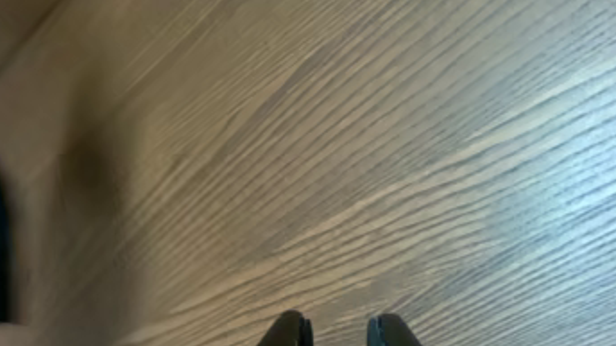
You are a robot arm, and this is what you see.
[request] Depth-wise, pixel (4, 70) or pixel (178, 142): which comes first?
[reply] pixel (178, 142)
[request] Depth-wise, pixel (255, 296) or pixel (534, 2): which comes first?
[reply] pixel (534, 2)
[request] Depth-wise, pixel (196, 332) or pixel (534, 187): which comes first?
[reply] pixel (534, 187)
[request] Need depth of pixel (428, 224) from the camera. (Unit: mm)
[reply] 387 millimetres
